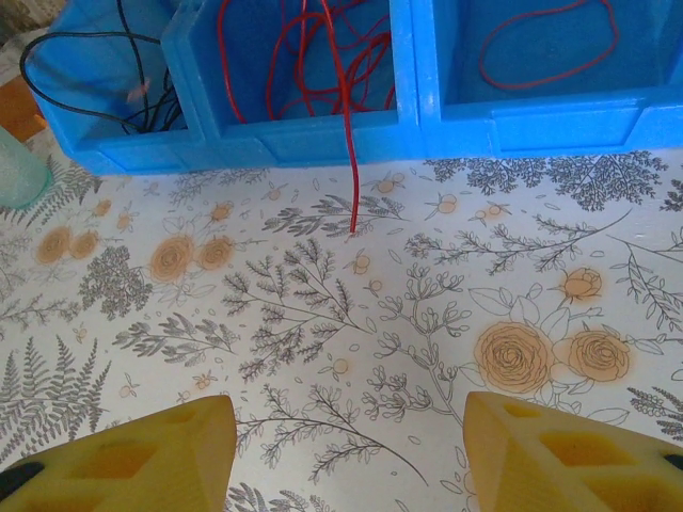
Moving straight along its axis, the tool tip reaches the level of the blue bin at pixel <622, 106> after 150 mm.
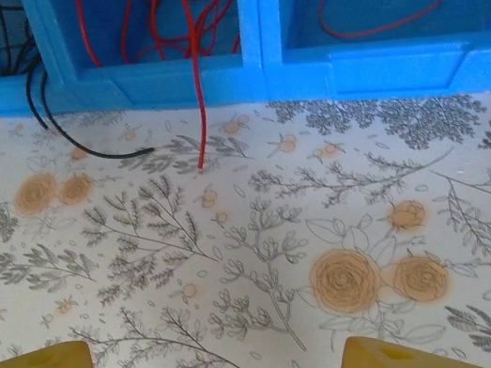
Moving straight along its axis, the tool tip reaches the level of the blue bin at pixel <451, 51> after 147 mm.
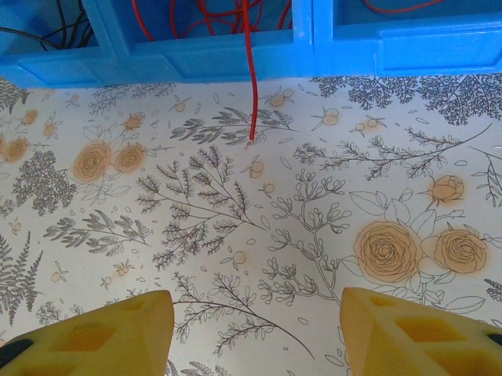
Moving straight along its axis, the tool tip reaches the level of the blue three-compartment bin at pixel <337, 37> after 140 mm.
